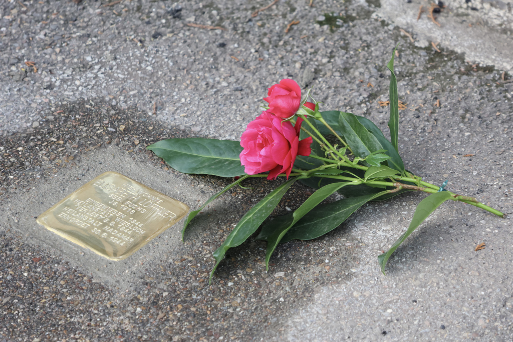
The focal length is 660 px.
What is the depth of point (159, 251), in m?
0.590
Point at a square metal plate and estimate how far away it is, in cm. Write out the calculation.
Location: (113, 216)
Edges: (37, 220), (188, 211)
Apparent size = √((188 - 37)² + (220 - 211)²) = 151 px
True size ≈ 13.9 cm
Distance = focal length × true size / apparent size = 660 × 13.9 / 151 = 60.8 cm
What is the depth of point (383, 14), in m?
0.835
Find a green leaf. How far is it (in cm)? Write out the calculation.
Location: (326, 218)
Edges: (281, 240), (388, 190)
Apparent size = √((388 - 281)² + (240 - 190)²) = 118 px
True size ≈ 9.9 cm
Distance = focal length × true size / apparent size = 660 × 9.9 / 118 = 55.4 cm
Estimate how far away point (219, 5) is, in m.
0.855
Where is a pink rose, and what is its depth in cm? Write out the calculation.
Location: (272, 145)
Edges: (240, 155), (311, 136)
Apparent size = √((311 - 240)² + (155 - 136)²) = 73 px
True size ≈ 5.5 cm
Distance = focal length × true size / apparent size = 660 × 5.5 / 73 = 49.7 cm
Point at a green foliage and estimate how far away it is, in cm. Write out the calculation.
Location: (319, 175)
Edges: (147, 147), (498, 211)
Apparent size = √((498 - 147)² + (211 - 147)²) = 357 px
True size ≈ 30.0 cm
Distance = focal length × true size / apparent size = 660 × 30.0 / 357 = 55.5 cm
